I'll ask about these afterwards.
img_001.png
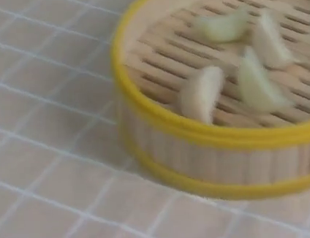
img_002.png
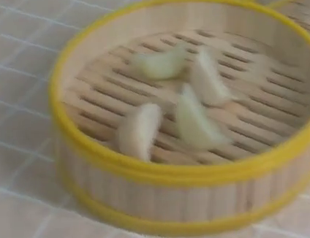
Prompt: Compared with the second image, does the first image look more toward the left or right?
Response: left

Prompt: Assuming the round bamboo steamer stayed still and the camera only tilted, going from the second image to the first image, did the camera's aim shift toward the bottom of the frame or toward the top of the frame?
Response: toward the bottom of the frame

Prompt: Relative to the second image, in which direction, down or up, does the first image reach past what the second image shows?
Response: down

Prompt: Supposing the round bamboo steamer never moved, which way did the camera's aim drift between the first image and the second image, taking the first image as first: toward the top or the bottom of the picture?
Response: the top

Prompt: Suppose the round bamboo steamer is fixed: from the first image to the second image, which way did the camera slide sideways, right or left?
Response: right

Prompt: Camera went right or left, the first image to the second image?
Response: right

